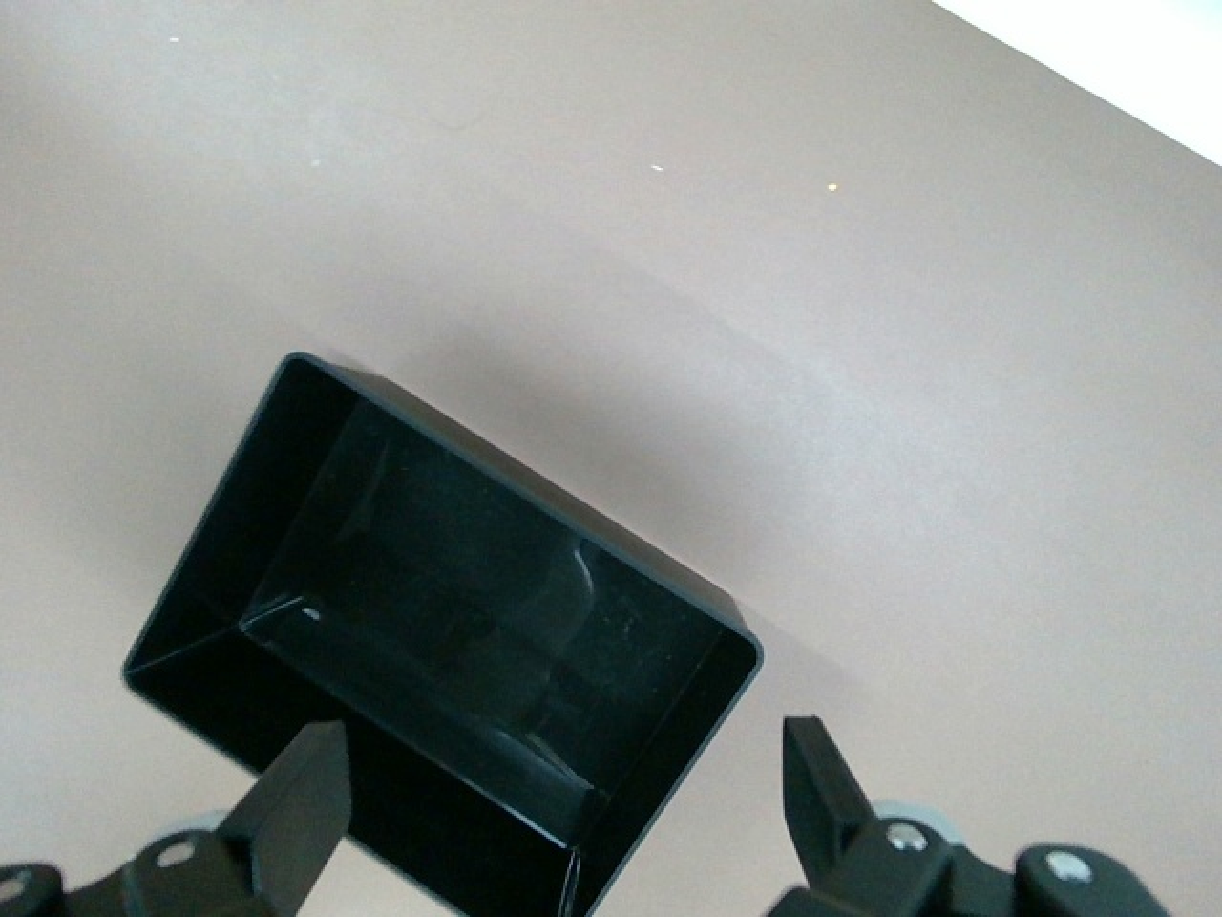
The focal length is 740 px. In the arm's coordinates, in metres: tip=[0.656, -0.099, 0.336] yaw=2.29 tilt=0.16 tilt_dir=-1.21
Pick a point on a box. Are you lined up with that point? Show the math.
Box: at (459, 593)
Where the gripper would land: (670, 517)
Error right in the picture ≈ -0.151 m
Error up in the picture ≈ -0.056 m
Picture right, in the arm's axes = (cos(yaw), sin(yaw)) = (cos(2.29), sin(2.29)) = (-0.659, 0.752)
Picture up, in the arm's axes = (-sin(yaw), cos(yaw)) = (-0.752, -0.659)
Move = error right · picture right + error up · picture up = -0.151 · (-0.659, 0.752) + (-0.056) · (-0.752, -0.659) = (0.142, -0.077) m
New position = tip + move = (0.656, -0.099) + (0.142, -0.077) = (0.798, -0.176) m
Length of the move = √(0.142² + (-0.077)²) = 0.162 m
Lined up (within 0.02 m)? 0.162 ≥ 0.02, so no
